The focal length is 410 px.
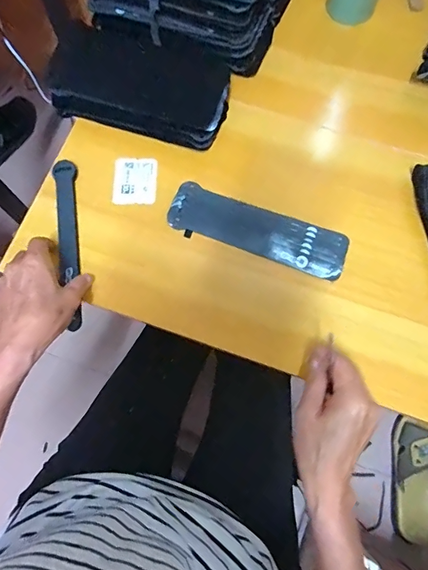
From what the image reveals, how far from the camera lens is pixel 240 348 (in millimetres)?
437

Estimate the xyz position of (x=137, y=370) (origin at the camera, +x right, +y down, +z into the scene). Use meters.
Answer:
(-0.102, 0.115, 0.546)

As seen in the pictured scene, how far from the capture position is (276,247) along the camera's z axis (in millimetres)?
456

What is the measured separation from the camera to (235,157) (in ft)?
1.61

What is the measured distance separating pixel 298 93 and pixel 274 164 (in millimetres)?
93

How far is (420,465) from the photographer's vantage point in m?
0.80

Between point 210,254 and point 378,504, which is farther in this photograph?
point 378,504

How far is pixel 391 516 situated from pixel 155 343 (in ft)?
2.09

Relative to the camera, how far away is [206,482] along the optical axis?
53.5 centimetres

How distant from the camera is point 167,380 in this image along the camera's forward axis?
1.823 ft

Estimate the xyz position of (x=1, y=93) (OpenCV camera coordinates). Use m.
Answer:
(-0.570, -0.515, 1.100)

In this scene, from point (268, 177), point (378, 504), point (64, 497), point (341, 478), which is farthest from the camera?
point (378, 504)

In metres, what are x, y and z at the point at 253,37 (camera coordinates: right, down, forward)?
(0.046, -0.288, 0.475)

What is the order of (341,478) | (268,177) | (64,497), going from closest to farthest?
1. (341,478)
2. (64,497)
3. (268,177)

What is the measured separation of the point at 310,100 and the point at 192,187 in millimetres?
181

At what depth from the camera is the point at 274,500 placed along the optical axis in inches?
19.87

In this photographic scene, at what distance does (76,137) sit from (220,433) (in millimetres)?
419

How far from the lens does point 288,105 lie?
1.624 ft

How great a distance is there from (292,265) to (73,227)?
25.0 centimetres

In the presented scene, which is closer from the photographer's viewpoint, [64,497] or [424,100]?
[64,497]

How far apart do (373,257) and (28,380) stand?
2.463 ft

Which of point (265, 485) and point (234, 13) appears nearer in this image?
point (234, 13)

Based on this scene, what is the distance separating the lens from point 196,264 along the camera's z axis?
45.3 centimetres
